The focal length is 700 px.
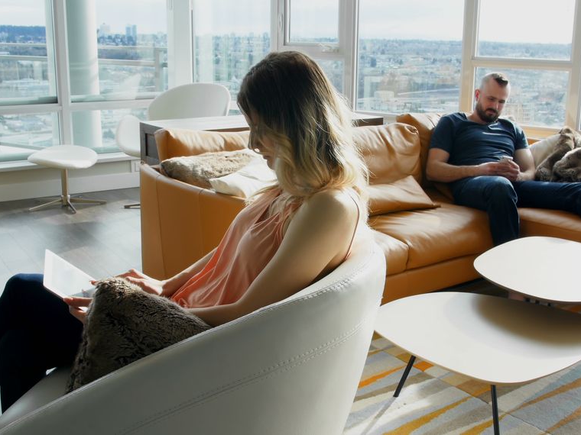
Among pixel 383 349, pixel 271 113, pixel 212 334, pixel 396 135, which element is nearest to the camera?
pixel 212 334

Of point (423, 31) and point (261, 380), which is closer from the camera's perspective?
point (261, 380)

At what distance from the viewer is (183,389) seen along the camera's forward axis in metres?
1.03

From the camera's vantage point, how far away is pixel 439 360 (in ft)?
6.31

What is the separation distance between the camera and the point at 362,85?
5.65 m

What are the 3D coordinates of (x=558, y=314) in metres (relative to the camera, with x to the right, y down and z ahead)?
(0.89, 0.32, 2.30)

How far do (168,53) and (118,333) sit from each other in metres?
5.42

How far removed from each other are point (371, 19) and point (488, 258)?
326 centimetres

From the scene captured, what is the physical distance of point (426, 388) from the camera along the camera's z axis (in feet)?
8.21

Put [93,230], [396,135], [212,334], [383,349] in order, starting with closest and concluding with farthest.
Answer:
[212,334]
[383,349]
[396,135]
[93,230]

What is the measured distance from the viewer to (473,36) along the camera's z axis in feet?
15.9

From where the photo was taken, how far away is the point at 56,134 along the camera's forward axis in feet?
19.0

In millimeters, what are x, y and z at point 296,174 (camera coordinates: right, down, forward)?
(14, -90, 1456)

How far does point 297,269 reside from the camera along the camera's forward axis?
1.36 m

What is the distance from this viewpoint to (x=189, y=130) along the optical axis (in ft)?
11.0

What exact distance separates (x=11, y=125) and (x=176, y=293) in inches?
169

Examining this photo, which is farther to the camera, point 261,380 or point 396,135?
point 396,135

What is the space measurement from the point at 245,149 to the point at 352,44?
2.67m

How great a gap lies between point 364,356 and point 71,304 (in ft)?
2.20

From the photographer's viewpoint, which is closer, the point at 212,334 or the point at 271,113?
the point at 212,334

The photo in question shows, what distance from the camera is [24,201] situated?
541 cm

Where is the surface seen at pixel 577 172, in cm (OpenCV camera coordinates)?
(150, -24, 362)

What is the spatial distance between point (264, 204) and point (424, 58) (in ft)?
12.7
